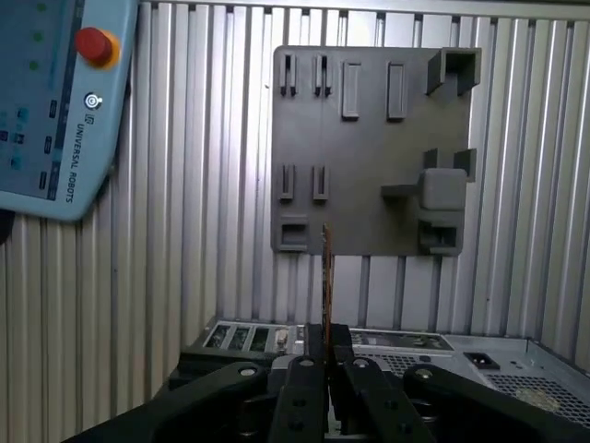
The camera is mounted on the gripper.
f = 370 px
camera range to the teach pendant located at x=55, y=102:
36 centimeters
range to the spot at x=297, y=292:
40 centimeters
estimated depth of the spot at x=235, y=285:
40 centimeters
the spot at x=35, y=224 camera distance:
40 centimeters
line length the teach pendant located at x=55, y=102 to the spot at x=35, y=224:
14 centimeters
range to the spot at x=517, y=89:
38 centimeters
